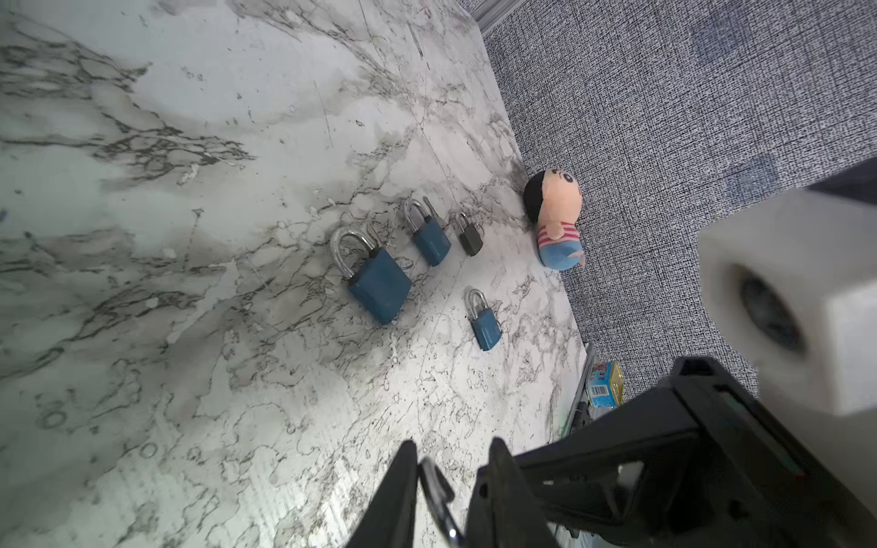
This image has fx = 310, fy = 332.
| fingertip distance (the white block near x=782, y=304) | 88 mm |
